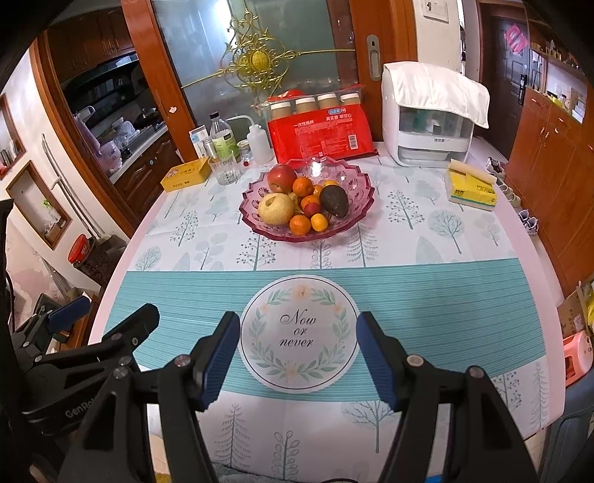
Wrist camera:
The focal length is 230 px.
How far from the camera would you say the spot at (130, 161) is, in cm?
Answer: About 117.5 centimeters.
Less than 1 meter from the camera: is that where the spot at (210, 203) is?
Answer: Yes
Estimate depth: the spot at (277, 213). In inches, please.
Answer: About 16.6 inches from the camera.
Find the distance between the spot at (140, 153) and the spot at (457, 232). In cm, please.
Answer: Approximately 188.0 centimeters.
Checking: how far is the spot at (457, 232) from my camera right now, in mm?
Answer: It's about 404 millimeters away.
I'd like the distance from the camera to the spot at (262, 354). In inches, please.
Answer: I'd say 13.2 inches.
